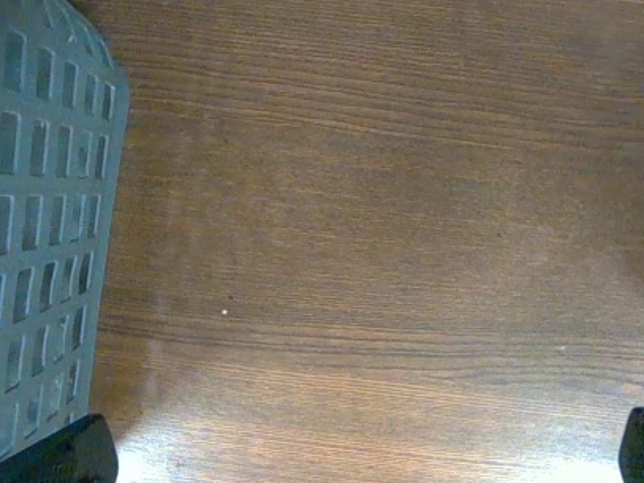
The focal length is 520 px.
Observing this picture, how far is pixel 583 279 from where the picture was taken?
1.141 feet

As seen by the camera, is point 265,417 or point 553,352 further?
point 265,417

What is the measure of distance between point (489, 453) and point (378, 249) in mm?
173

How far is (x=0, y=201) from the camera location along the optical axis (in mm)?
251

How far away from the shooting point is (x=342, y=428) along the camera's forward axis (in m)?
0.38

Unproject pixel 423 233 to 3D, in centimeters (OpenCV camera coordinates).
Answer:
(7.2, -0.5, 36.0)

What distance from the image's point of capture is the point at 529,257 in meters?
0.35

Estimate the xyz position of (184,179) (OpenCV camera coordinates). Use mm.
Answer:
(-97, -43, 378)

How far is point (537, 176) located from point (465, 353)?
0.445ft

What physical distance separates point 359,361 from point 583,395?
165 mm

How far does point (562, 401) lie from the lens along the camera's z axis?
35.5 centimetres

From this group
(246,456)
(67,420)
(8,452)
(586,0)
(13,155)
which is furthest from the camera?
(246,456)

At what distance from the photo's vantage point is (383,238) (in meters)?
0.36

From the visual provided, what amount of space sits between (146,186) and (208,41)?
0.11 meters

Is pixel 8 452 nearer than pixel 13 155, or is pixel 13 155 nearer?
pixel 13 155

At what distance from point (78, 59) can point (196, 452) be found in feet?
0.91

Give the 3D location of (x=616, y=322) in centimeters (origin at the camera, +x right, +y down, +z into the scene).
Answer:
(21.1, 5.8, 34.7)

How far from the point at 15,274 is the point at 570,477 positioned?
1.256 ft

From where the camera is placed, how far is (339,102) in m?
0.36

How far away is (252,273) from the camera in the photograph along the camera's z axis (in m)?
0.38

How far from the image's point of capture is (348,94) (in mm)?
360

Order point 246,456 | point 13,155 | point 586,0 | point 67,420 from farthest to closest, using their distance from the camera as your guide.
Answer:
point 246,456, point 67,420, point 586,0, point 13,155

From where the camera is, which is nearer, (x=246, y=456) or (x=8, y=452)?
(x=8, y=452)
